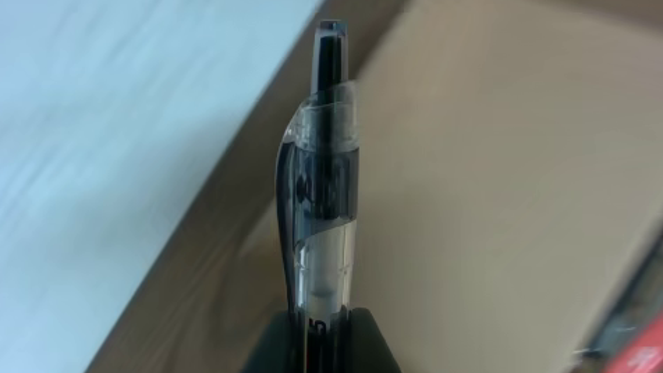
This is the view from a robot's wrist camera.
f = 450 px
Does pixel (399, 0) appear closer to the camera than pixel (11, 252) in this picture? Return a boolean.
=> False
What's the depth of pixel (362, 362) in this frame, in centimetres?
=> 7.1 cm.
farther from camera: pixel (407, 191) or pixel (312, 146)?
=> Pixel (407, 191).
For this image, determine the depth of pixel (411, 100). [centimetres]
=> 36.8 cm.
